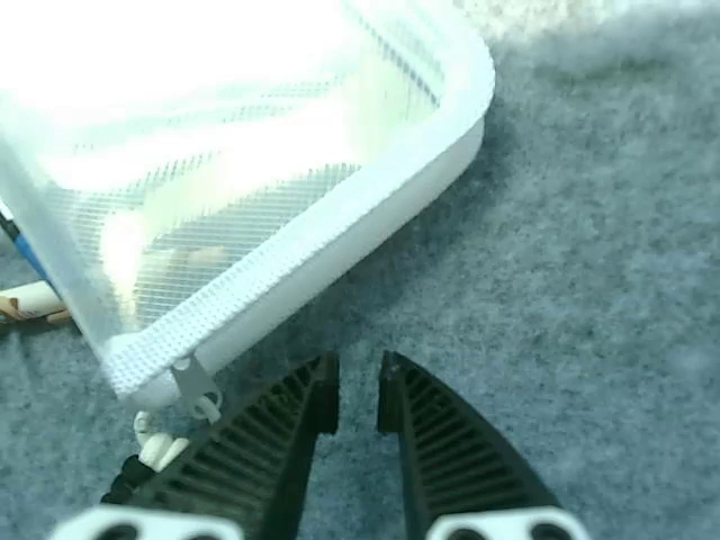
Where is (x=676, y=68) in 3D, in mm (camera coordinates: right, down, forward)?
(77, -51, 129)

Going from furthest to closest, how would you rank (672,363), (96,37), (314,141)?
(96,37)
(314,141)
(672,363)

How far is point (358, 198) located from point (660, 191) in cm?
7.4

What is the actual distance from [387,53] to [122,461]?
0.136 meters

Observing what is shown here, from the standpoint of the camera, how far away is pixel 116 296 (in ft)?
0.476

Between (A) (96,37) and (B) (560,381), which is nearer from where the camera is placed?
(B) (560,381)

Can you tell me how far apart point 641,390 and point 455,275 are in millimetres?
50

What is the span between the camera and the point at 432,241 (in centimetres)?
13.3

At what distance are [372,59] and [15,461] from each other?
156 millimetres

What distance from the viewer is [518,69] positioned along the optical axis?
0.137 meters

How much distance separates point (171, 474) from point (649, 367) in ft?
0.339

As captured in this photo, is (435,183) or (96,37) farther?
(96,37)

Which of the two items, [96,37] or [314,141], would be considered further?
[96,37]

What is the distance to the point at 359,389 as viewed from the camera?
130 millimetres

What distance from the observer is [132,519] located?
0.071 metres

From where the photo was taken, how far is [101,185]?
156 mm

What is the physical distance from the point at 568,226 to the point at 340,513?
9.1 cm

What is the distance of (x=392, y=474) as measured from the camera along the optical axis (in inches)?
4.93

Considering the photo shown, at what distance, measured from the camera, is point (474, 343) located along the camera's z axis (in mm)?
126

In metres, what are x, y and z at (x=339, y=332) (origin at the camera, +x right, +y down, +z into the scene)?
(-0.009, 0.016, 0.134)

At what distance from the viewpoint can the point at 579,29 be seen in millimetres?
136

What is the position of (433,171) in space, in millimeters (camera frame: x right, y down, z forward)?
(14, -23, 117)

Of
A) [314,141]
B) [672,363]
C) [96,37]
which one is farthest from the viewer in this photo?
[96,37]
